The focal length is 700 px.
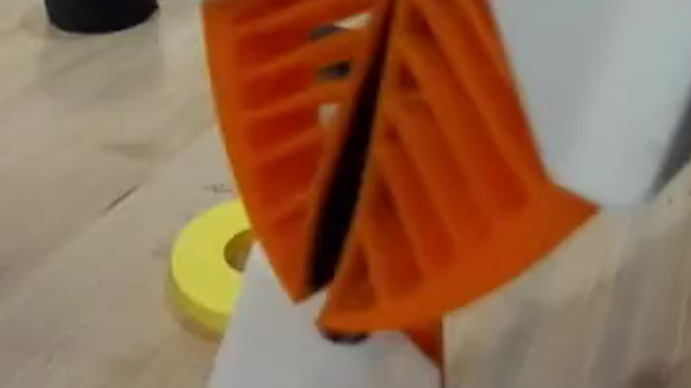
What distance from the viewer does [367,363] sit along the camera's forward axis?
127 millimetres

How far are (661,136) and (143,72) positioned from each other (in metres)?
0.507

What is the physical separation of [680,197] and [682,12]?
403mm

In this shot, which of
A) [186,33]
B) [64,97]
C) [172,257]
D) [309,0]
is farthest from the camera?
[186,33]

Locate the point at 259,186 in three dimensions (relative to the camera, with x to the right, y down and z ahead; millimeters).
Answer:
(-17, -2, 145)

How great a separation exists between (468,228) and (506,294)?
0.272m

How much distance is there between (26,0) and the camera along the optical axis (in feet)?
2.080

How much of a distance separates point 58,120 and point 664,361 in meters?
0.407

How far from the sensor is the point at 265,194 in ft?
0.479

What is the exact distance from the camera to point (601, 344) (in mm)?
350

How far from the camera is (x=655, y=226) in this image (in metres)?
0.418

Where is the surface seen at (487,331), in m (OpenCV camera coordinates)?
(0.073, 0.070, 0.357)

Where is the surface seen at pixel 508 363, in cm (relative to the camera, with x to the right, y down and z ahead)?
(8.0, 8.3, 34.2)

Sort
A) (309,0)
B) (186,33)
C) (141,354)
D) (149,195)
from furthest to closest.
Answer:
(186,33), (149,195), (141,354), (309,0)

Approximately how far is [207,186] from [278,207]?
0.307m

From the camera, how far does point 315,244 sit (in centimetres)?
14.5

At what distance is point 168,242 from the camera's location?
408 millimetres

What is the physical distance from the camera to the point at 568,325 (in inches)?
14.19

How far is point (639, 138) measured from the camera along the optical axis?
0.087 metres

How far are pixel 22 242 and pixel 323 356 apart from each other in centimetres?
32.7

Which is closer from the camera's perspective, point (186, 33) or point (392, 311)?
point (392, 311)

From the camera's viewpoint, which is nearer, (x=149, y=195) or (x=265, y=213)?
(x=265, y=213)

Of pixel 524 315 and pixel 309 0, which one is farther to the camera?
pixel 524 315
